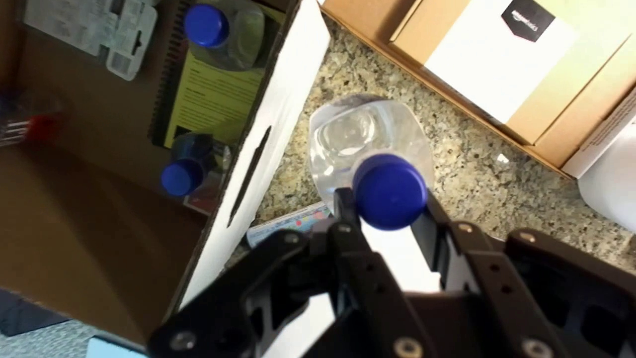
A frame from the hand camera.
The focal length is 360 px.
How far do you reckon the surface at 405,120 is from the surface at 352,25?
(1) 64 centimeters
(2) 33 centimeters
(2)
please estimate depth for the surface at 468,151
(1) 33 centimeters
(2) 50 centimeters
(2)
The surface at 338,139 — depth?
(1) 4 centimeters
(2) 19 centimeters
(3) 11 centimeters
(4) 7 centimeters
(2)
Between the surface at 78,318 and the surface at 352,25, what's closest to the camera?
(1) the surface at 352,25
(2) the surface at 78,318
(2)
